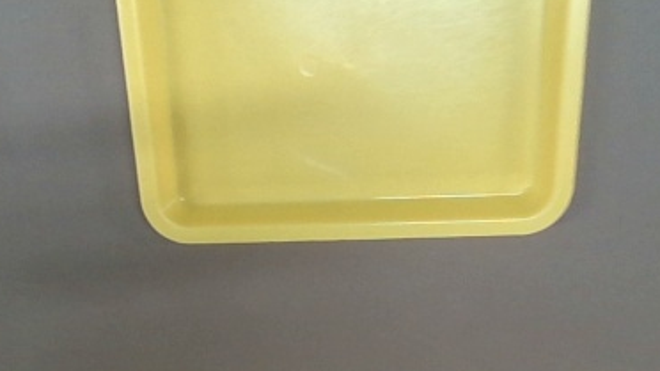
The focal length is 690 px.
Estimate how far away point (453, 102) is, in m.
0.523
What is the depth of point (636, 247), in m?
0.549
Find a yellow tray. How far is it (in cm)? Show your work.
Pixel: (357, 52)
Edges: (123, 63), (586, 41)
Apparent size = √((586 − 123)² + (63 − 41)²) = 464 px
Physical size ≈ 33.3 cm
Distance from the camera = focal length × physical size ÷ apparent size = 690 × 33.3 ÷ 464 = 49.5 cm
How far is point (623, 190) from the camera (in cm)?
53.5
